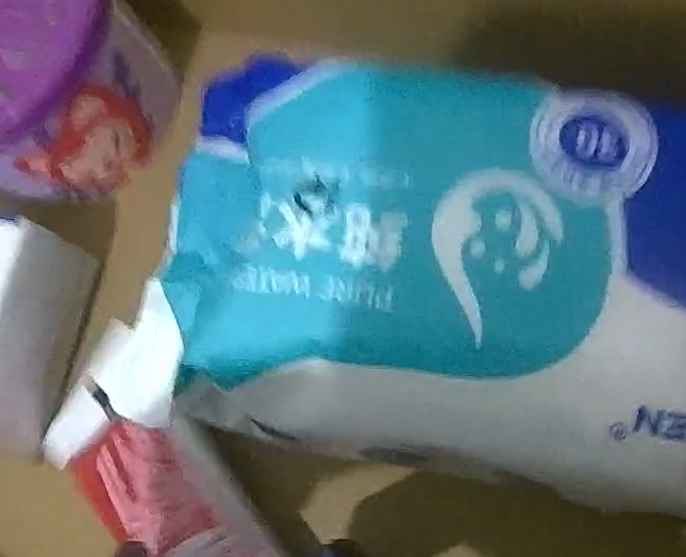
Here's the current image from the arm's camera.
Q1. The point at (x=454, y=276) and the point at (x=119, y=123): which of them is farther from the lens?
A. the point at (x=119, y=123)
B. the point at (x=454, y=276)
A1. A

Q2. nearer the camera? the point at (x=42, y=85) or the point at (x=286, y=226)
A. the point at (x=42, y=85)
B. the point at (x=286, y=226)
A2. B

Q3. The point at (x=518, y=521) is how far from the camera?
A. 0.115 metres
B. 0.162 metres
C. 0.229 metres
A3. B

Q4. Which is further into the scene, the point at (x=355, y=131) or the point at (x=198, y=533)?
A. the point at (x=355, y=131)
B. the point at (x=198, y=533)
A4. B

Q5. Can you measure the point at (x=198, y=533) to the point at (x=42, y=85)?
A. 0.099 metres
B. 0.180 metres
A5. A

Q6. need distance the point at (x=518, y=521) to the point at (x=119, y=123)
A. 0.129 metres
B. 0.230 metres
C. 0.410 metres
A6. A

